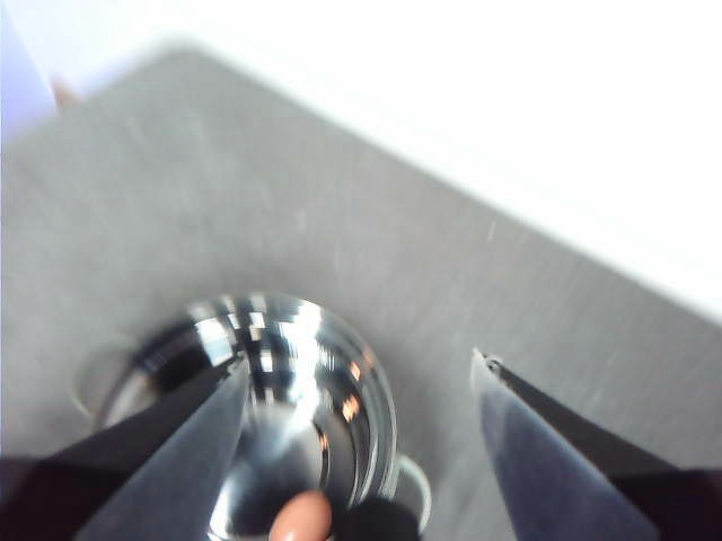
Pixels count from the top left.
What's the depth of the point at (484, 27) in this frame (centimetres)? 56.3cm
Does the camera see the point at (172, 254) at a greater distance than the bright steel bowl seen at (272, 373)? yes
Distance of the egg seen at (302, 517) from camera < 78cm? yes
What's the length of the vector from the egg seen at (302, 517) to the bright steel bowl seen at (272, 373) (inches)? 4.8in
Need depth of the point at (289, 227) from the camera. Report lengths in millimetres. 663mm
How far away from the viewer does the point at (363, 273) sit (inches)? 24.9in
